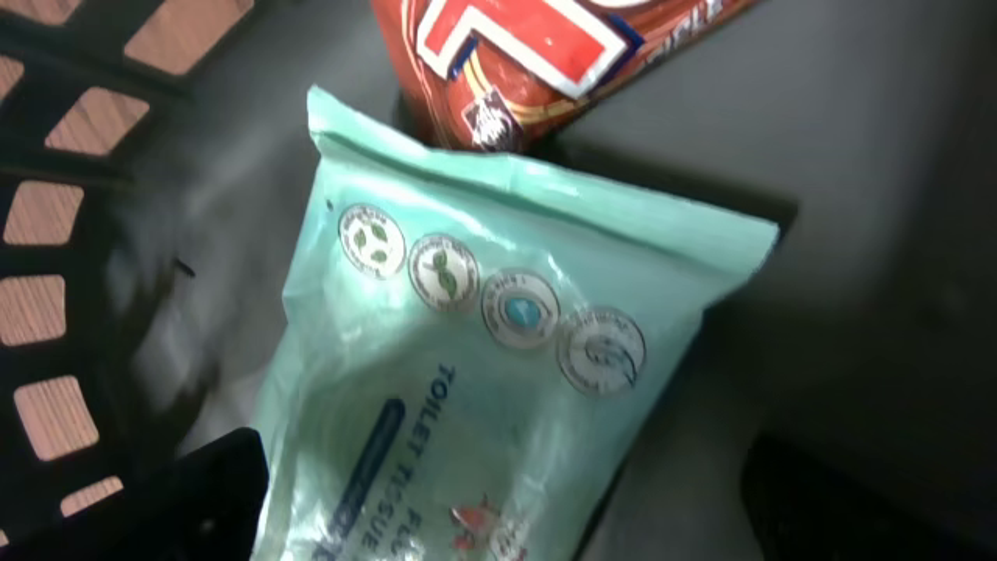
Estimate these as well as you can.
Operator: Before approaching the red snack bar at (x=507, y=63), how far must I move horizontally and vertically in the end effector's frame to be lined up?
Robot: Right: 0.1 in, up: 2.7 in
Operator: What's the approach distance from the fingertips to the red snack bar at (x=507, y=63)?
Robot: 0.7 in
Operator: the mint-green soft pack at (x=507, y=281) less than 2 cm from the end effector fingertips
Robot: No
